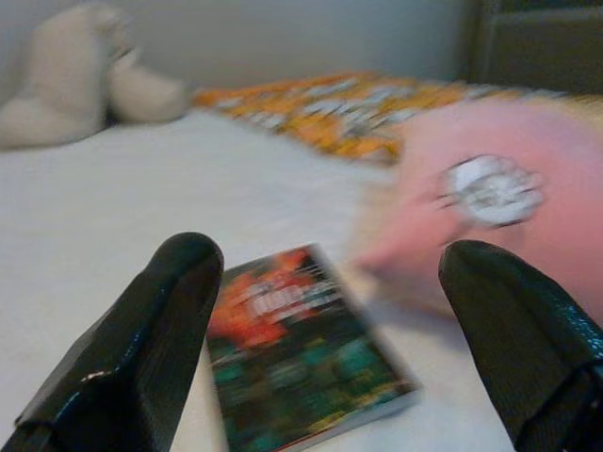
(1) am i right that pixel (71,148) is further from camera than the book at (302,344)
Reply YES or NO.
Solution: YES
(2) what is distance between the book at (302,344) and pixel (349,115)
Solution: about 78.2 centimetres
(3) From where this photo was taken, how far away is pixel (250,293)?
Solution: about 36.7 centimetres
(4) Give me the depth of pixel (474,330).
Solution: about 9.0 centimetres
